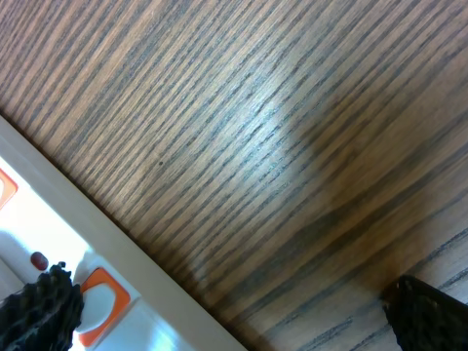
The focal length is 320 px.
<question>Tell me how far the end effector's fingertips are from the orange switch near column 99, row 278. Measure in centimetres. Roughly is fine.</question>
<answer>5</answer>
